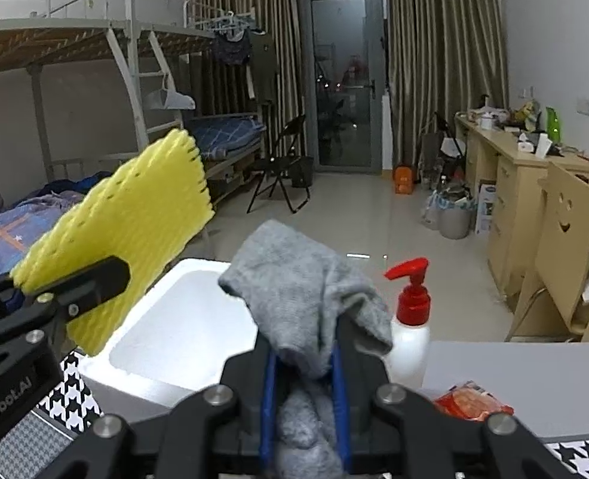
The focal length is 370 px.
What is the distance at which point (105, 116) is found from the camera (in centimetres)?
267.0

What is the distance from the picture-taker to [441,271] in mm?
2019

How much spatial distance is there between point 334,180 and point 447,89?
1.480 meters

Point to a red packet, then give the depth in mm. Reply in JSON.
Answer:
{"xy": [470, 400], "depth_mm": 311}

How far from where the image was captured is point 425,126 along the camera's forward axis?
3302mm

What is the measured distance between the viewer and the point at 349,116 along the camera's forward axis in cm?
370.6

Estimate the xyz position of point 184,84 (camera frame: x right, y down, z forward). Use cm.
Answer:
(-121.9, -168.8, 364.2)

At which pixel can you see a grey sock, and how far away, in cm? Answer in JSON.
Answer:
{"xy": [303, 302], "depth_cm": 10.8}

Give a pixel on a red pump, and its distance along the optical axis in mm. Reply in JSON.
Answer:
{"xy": [413, 305], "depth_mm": 273}

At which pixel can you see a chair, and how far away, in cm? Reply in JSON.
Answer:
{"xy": [566, 206], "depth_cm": 87.9}

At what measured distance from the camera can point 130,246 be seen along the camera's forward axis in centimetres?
16.7

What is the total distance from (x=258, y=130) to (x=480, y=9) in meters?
2.567

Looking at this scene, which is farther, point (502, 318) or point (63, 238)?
point (502, 318)

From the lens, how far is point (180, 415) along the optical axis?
70mm

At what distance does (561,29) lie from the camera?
62.80 inches

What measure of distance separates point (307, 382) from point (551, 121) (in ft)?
8.553

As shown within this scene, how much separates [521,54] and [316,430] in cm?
345.9

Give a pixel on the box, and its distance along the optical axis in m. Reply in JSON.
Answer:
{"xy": [177, 338], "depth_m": 0.329}

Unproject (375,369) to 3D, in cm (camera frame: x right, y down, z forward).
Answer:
(2.1, 3.3, 8.8)

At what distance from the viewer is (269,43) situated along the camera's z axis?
323.9cm

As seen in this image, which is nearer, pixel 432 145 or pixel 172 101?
pixel 172 101

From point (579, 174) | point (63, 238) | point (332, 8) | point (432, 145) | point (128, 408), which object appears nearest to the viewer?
point (63, 238)
